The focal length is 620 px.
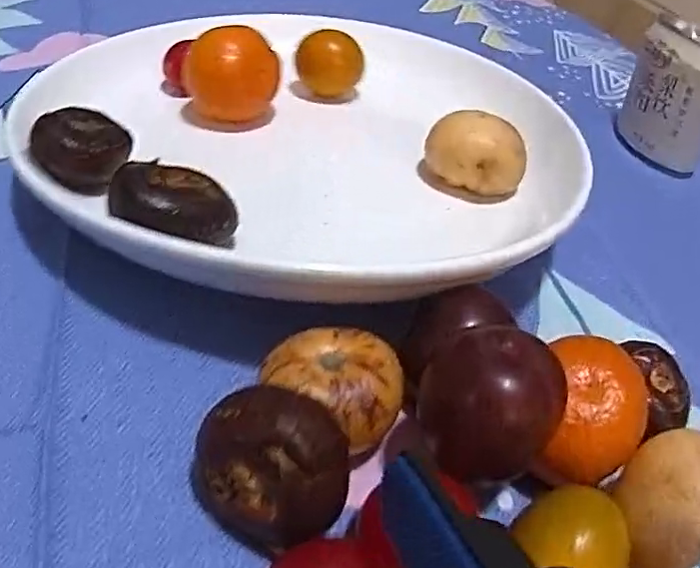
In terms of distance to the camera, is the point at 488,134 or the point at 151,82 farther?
the point at 151,82

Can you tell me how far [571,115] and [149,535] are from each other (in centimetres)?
37.5

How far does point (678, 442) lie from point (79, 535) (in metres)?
0.17

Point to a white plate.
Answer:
(335, 259)

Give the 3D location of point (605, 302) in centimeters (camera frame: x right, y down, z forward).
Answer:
(11.4, 0.7, 25.4)

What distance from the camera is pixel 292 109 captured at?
31.4 centimetres

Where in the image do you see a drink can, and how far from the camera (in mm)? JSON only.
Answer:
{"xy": [670, 103], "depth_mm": 339}

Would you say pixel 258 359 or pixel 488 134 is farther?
pixel 488 134

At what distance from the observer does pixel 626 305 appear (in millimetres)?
256

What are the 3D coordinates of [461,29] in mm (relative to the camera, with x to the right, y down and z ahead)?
(103, -206, 477)

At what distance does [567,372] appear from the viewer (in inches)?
6.64

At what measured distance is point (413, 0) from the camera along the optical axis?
0.51m

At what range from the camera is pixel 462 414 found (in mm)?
143

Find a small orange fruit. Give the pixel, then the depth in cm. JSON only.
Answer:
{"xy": [330, 62], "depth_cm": 30.5}

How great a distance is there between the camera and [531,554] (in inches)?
5.30

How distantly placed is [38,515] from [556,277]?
0.22 m

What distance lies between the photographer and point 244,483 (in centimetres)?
13.8

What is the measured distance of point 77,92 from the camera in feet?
0.90

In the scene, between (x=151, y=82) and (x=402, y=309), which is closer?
(x=402, y=309)

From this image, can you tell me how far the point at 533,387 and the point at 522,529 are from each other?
0.04 meters

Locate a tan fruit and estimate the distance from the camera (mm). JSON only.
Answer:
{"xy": [473, 153], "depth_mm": 247}

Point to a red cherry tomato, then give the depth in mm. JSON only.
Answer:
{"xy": [175, 62], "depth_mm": 298}
